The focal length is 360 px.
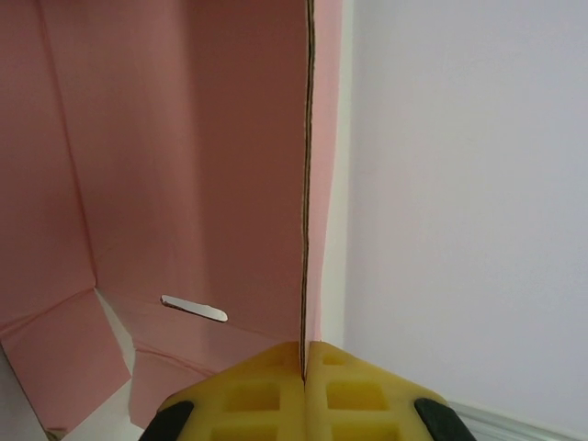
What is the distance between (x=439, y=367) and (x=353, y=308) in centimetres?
18.0

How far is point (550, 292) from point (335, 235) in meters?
0.309

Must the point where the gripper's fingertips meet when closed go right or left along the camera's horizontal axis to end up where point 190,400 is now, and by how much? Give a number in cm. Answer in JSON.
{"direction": "left", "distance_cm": 2.0}

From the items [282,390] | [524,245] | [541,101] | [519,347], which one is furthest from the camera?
[519,347]

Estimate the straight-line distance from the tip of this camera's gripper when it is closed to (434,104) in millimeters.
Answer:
441

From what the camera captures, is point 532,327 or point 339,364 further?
point 532,327

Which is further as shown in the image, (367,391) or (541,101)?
(541,101)

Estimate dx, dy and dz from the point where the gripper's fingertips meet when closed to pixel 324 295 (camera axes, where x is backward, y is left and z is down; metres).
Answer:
(-0.410, -0.039, 0.070)

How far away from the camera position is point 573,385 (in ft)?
1.752

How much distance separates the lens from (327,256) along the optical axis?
0.491 metres

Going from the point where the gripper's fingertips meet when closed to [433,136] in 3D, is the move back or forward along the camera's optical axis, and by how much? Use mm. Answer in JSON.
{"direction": "forward", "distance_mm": 378}

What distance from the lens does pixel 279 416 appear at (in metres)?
0.060

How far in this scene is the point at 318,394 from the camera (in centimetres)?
6.6

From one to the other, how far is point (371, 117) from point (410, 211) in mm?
148

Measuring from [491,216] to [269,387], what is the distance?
498mm

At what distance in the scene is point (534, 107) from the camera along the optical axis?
1.374 feet

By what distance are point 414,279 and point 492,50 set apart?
1.088 feet

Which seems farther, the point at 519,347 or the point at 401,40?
the point at 519,347

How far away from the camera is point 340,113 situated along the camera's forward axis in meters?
0.459

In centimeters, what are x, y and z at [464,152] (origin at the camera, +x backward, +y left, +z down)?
(-46.6, -22.0, -8.9)

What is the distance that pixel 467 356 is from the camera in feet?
1.926

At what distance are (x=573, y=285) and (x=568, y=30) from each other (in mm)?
320

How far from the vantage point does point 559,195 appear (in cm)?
44.7

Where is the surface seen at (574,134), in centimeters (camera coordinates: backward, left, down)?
(-41.6, -32.6, -10.0)

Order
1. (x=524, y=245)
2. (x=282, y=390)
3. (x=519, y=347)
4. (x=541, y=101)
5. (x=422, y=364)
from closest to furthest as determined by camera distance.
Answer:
(x=282, y=390) < (x=541, y=101) < (x=524, y=245) < (x=519, y=347) < (x=422, y=364)

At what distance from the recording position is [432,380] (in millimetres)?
635

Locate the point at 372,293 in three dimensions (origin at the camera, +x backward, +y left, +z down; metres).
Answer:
(-0.605, -0.129, 0.124)
